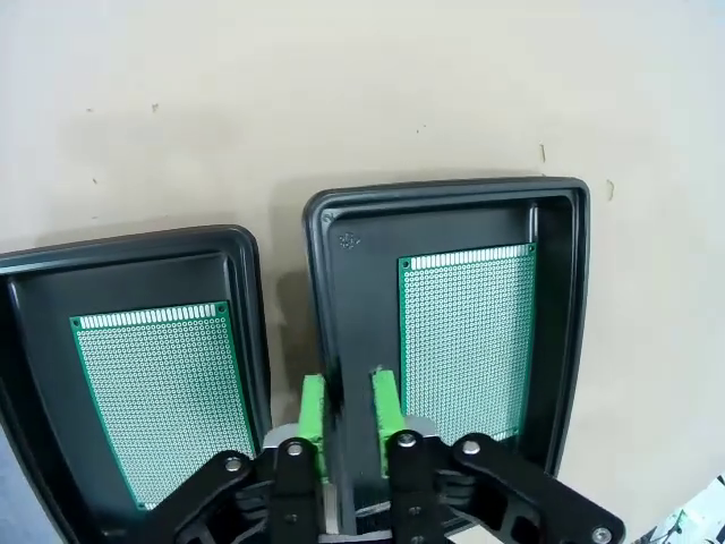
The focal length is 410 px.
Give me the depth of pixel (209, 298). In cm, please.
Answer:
17.1 cm
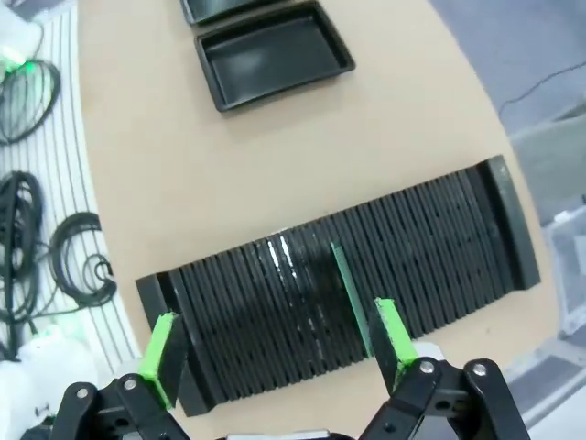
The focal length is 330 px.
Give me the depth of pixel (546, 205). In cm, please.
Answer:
127.4 cm
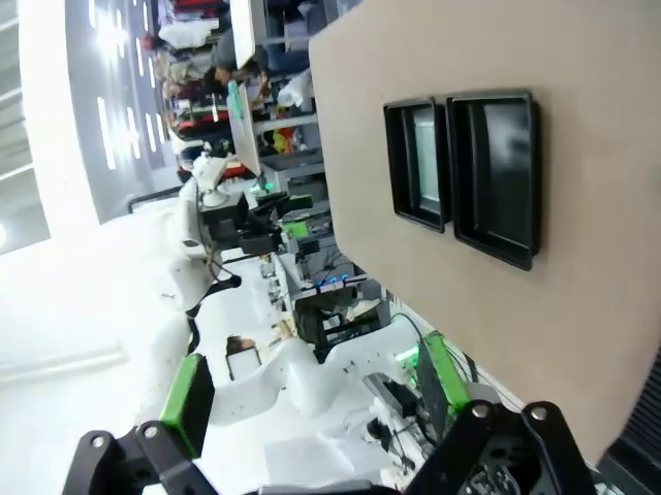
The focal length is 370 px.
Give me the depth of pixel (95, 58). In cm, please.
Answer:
386.2 cm
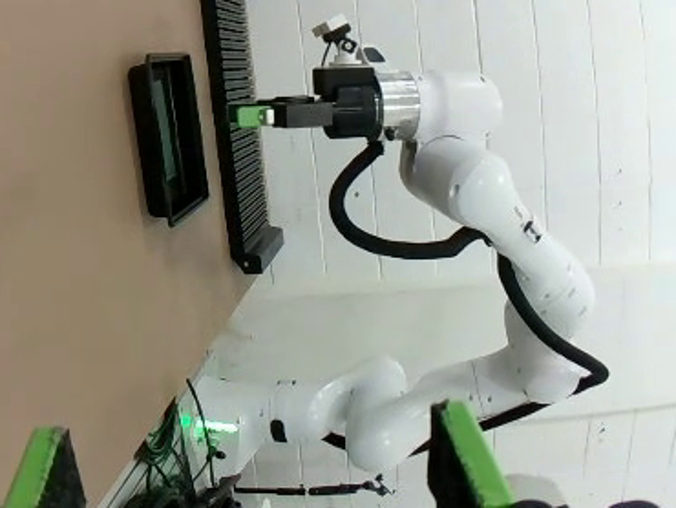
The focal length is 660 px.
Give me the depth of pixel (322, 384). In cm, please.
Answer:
120.1 cm
